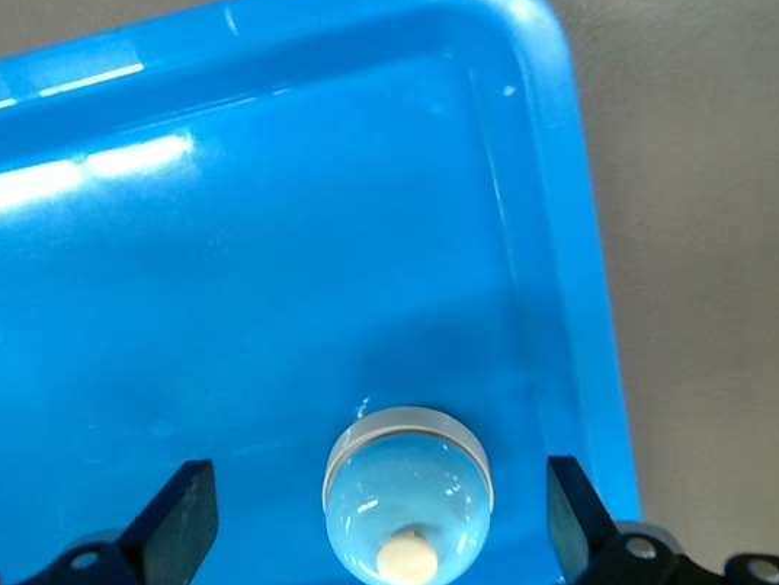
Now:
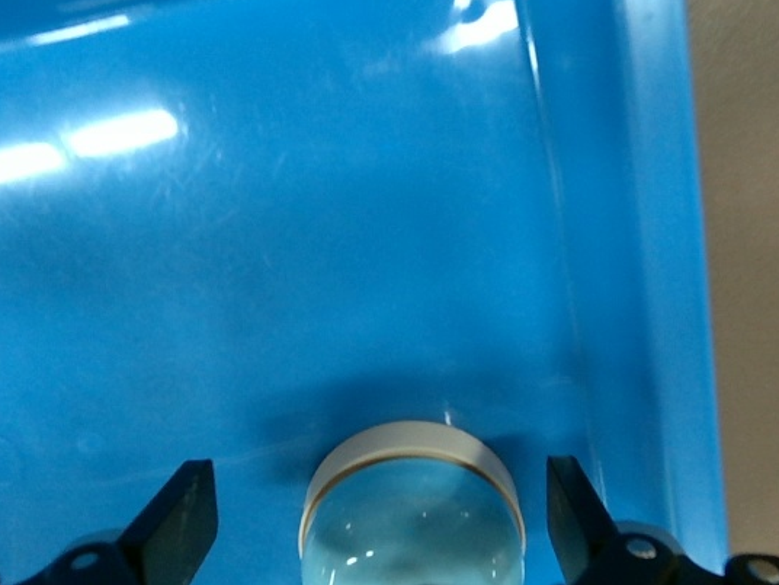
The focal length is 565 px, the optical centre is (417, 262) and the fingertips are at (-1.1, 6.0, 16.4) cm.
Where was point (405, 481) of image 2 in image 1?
[400, 450]
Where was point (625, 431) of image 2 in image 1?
[558, 404]
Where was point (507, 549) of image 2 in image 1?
[477, 499]
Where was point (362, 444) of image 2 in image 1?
[368, 424]
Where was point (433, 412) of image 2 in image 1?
[420, 399]
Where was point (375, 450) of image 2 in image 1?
[377, 428]
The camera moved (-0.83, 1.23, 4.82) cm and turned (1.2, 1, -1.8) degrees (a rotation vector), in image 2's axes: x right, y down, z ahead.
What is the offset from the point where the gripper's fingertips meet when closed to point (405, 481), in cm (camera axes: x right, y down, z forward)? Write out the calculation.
In image 1: (400, 450)
Lens distortion: small
Without the rotation = (400, 450) rotated by (-1.2, -1, 1.8) degrees = (384, 463)
Shift in x = 384 - 405 = -21 px
Pixels from centre = 384 - 417 = -33 px
Depth = (focal length * move right - pixels from centre * move ahead) / shift = (565 * (-0.83) - (-33) * 4.82) / (-21) = (-468.95 - (-159.06)) / (-21) = -309.89 / (-21) = 14.8 cm
Right of the camera = (x - centre x) * depth / focal length = (405 - 417) * 14.8 / 565 = -0.3 cm
Down from the camera = (y - centre y) * depth / focal length = (481 - 262) * 14.8 / 565 = 5.7 cm
From the fingertips = (right, down, depth) - fingertips = (-0.3, 5.7, 14.8) - (-1.1, 6.0, 16.4) = (0.8, -0.3, -1.6) cm
If I closed now, would that point be between the fingertips? yes
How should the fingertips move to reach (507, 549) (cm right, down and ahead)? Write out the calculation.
In image 1: (477, 499)
Lens distortion: small
Without the rotation = (477, 499) rotated by (-1.2, -1, 1.8) degrees = (460, 514)
Shift in x = 460 - 507 = -47 px
Pixels from centre = 460 - 417 = 43 px
Depth = (focal length * move right - pixels from centre * move ahead) / shift = (565 * (-0.83) - 43 * 4.82) / (-47) = (-468.95 - 207.26) / (-47) = -676.21 / (-47) = 14.4 cm
Right of the camera = (x - centre x) * depth / focal length = (507 - 417) * 14.4 / 565 = 2.3 cm
Down from the camera = (y - centre y) * depth / focal length = (549 - 262) * 14.4 / 565 = 7.3 cm
From the fingertips = (right, down, depth) - fingertips = (2.3, 7.3, 14.4) - (-1.1, 6.0, 16.4) = (3.4, 1.3, -2.0) cm
If I closed now, would that point be between the fingertips? maybe
